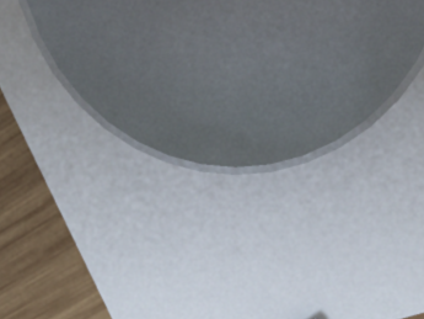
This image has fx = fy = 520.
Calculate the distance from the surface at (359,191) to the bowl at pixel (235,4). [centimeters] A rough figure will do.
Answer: 10 cm
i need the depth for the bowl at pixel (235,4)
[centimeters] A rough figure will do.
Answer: 23 cm
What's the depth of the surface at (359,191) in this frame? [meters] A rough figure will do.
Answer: 0.24 m
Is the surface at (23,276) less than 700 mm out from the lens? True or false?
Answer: true
